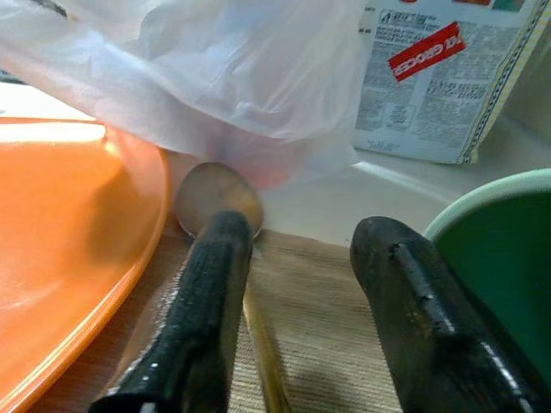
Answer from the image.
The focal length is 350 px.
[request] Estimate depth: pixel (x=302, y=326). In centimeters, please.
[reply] 12.3 cm
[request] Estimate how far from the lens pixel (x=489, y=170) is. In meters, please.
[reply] 0.244 m
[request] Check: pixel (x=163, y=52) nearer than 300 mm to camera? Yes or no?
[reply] yes
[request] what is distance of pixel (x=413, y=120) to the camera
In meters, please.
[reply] 0.242 m
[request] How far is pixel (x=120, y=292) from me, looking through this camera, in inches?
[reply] 4.6 in
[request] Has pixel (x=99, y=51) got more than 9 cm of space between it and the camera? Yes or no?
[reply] yes
